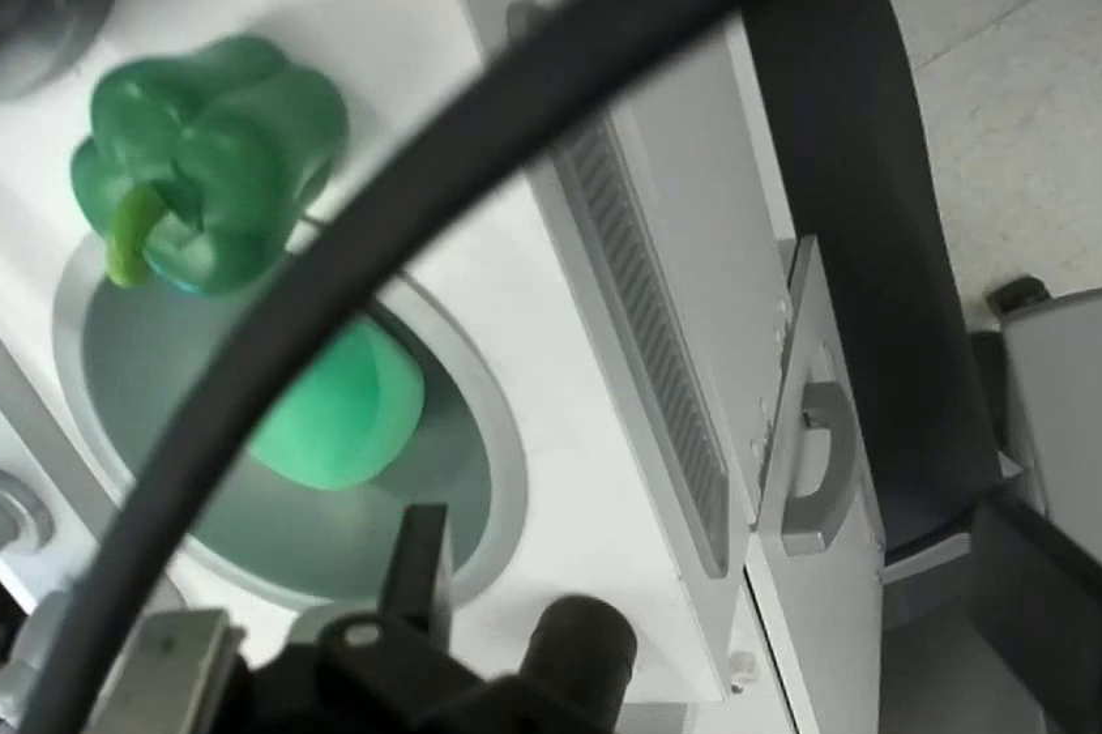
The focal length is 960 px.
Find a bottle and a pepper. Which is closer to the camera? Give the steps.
Bottle: pixel (581, 656), depth ~ 29.2 cm
Pepper: pixel (230, 150), depth ~ 19.5 cm
Compare the depths: 19.5 < 29.2
Answer: pepper
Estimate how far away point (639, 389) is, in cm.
26.8
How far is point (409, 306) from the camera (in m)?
0.26
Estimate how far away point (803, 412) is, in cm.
50.9
